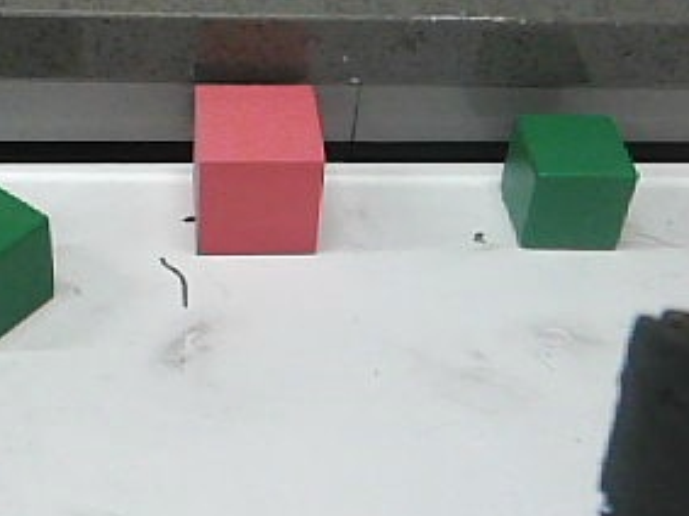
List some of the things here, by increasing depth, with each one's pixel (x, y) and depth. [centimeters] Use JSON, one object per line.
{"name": "red block", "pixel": [259, 149], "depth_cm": 55.3}
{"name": "green block", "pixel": [568, 181], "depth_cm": 56.6}

